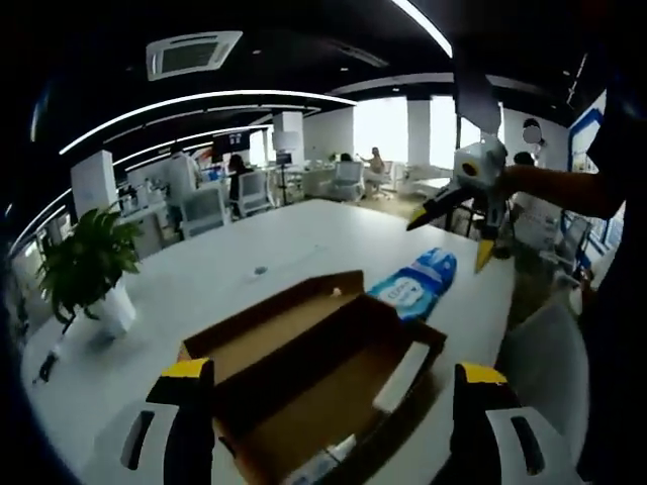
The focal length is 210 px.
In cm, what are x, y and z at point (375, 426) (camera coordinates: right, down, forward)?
(5.5, 21.8, 22.5)

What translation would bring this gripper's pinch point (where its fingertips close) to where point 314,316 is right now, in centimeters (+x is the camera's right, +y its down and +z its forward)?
(-2.7, 2.6, 19.0)

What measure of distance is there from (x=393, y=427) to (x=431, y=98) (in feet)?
16.736

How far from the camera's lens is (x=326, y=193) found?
3.211 m

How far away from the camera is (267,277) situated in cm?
56.1

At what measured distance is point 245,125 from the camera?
5394 millimetres

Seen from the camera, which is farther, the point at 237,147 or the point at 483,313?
the point at 237,147

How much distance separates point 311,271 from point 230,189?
92.63 inches

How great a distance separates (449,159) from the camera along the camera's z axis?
11.594 ft

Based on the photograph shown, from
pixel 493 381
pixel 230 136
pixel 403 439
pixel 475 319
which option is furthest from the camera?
pixel 230 136

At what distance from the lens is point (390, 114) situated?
153.68 inches

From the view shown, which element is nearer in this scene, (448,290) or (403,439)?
(403,439)

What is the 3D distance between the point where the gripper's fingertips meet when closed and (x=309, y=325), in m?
0.168

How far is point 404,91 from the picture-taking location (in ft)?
11.006

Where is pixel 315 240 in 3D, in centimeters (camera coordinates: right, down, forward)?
(-6.8, -8.8, 75.8)

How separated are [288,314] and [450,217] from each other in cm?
100.8

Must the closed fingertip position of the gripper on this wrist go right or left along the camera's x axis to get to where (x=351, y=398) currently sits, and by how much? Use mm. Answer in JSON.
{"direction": "right", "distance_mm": 26}

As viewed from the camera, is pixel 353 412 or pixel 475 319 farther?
pixel 475 319

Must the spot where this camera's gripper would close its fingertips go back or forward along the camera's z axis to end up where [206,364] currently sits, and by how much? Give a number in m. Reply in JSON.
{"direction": "back", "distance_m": 0.033}

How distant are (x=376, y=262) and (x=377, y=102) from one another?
5200 millimetres

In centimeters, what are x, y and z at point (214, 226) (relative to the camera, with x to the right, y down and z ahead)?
(-119.5, -38.6, 186.5)

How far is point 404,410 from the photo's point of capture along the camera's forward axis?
243mm

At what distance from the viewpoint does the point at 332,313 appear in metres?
0.306

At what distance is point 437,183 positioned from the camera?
7.276 ft

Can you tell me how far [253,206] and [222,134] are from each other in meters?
1.336

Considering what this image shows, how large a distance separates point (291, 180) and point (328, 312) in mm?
4803

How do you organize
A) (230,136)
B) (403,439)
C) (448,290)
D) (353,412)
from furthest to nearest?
(230,136) → (448,290) → (353,412) → (403,439)
